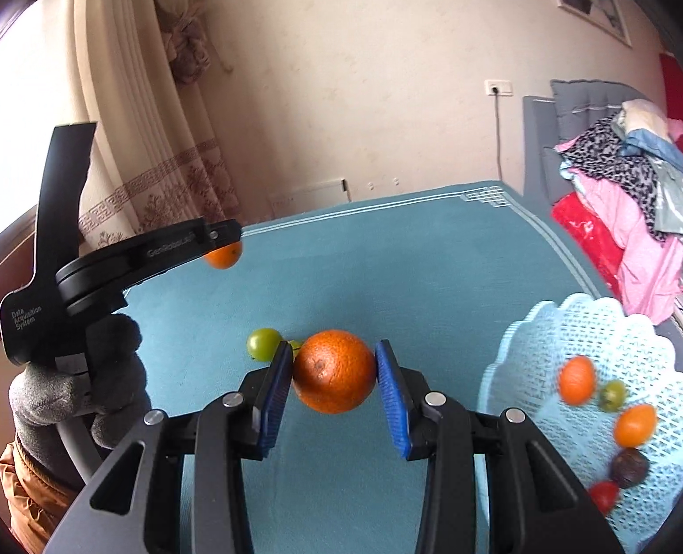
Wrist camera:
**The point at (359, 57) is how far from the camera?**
The point at (359, 57) sits about 99.5 centimeters away.

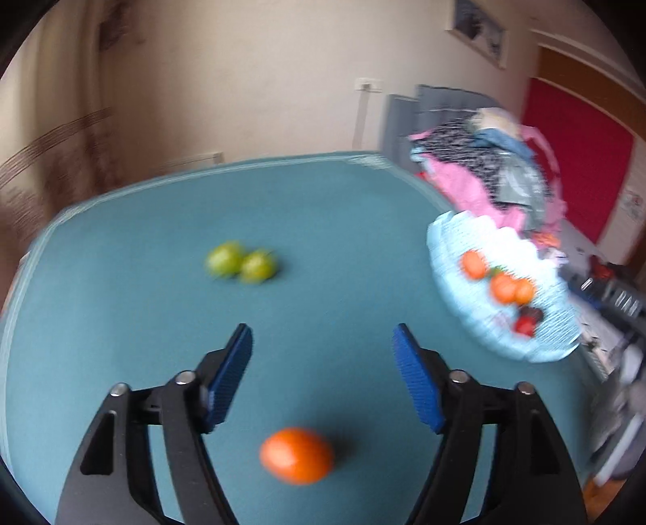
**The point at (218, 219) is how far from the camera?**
The point at (218, 219) sits about 30.3 centimeters away.

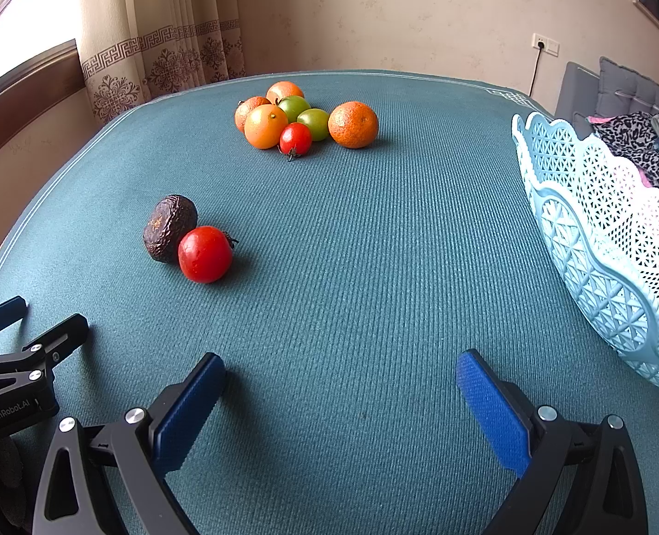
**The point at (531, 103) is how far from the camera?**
The point at (531, 103) sits about 34.0 centimeters away.

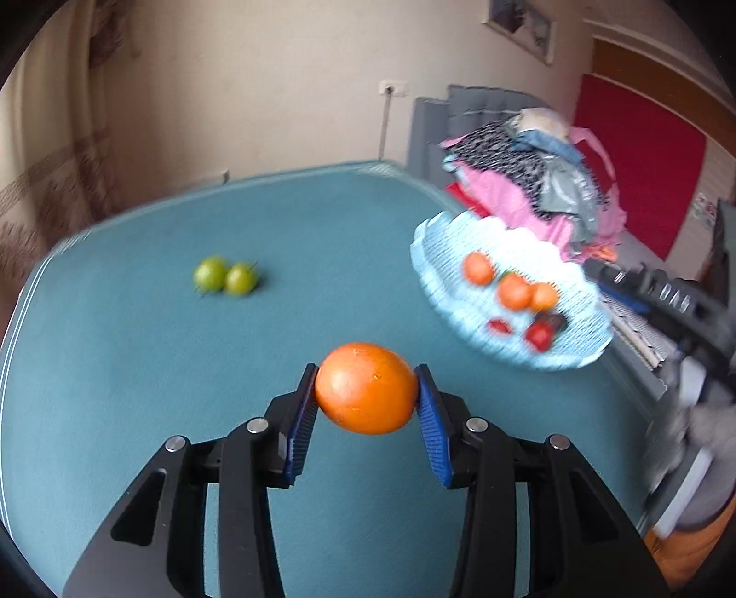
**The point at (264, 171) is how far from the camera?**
The point at (264, 171) sits about 132.2 centimeters away.

